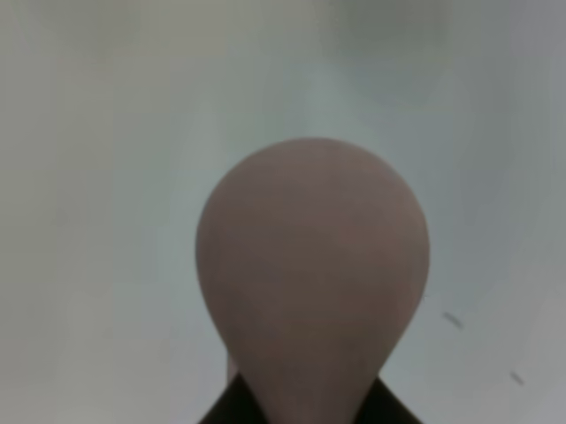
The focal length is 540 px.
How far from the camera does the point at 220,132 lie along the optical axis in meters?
0.223

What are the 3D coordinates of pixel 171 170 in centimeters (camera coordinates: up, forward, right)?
(1.8, 22.8, -4.8)

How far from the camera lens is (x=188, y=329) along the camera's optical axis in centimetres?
23.7

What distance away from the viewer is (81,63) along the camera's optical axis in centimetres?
22.5

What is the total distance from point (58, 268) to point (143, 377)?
62mm

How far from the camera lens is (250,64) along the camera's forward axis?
0.217 metres

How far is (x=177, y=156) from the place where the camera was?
227mm

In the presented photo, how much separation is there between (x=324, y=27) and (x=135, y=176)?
0.099 metres

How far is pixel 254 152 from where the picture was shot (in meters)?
0.223

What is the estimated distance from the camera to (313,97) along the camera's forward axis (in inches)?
8.51

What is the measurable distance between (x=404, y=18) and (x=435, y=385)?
149mm

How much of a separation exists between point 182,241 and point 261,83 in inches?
2.95

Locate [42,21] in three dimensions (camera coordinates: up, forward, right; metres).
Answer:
(0.078, 0.223, -0.100)

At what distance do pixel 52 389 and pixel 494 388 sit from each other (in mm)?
195

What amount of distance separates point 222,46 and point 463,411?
0.180 metres

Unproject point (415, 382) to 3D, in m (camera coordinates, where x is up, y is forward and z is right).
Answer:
(-0.071, 0.228, 0.055)

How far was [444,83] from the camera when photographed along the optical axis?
8.25 inches

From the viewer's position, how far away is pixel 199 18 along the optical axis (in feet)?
0.708

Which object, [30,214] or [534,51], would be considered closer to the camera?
[534,51]
